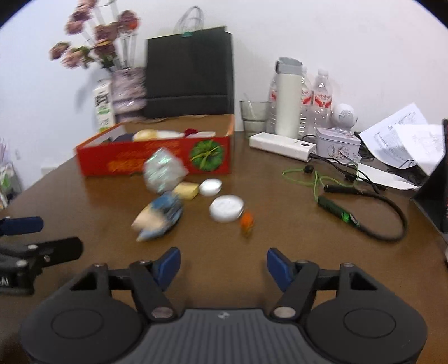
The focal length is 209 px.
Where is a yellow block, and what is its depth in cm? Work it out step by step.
Position in the image: (186, 190)
Edge pixels: (173, 190), (199, 191)
Size in the image = sqrt((199 - 173)^2 + (191 - 190)^2) = 26 px
Actual size ≈ 3.8 cm
Depth = focal length * actual size / size in the image = 209 * 3.8 / 26 = 30.5 cm
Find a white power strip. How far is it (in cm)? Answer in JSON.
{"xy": [283, 147], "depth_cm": 43.4}
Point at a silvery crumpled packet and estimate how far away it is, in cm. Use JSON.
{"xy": [164, 171], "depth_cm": 28.8}
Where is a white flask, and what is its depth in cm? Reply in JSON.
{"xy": [286, 103], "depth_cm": 45.2}
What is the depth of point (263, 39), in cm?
47.6
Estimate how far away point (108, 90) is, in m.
0.550
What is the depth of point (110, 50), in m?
0.410
